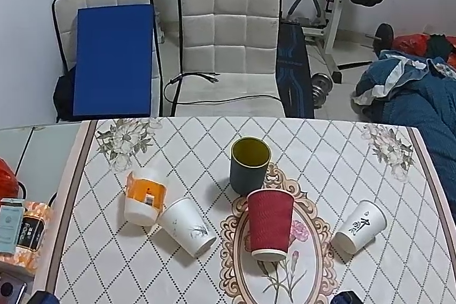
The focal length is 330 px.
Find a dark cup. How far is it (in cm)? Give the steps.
Pixel: (251, 156)
Edge pixels: (248, 194), (252, 137)
Apparent span = √((252 − 248)² + (194 − 137)²) = 57 px
Actual span ≈ 11.1 cm
Distance = focal length × actual span ÷ apparent span = 330 × 11.1 ÷ 57 = 64.3 cm
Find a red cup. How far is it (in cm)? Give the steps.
Pixel: (269, 207)
Edge pixels: (270, 188), (270, 261)
Apparent span = 261 − 188 = 73 px
Actual span ≈ 12.7 cm
Distance = focal length × actual span ÷ apparent span = 330 × 12.7 ÷ 73 = 57.4 cm
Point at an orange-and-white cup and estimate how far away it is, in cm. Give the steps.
Pixel: (144, 182)
Edge pixels: (143, 226), (147, 167)
Apparent span = √((147 − 143)² + (226 − 167)²) = 59 px
Actual span ≈ 11.0 cm
Distance = focal length × actual span ÷ apparent span = 330 × 11.0 ÷ 59 = 61.5 cm
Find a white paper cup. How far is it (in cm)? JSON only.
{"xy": [367, 221], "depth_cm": 55.1}
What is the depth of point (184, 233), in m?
0.563
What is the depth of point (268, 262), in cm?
58.6
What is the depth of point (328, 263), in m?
0.578
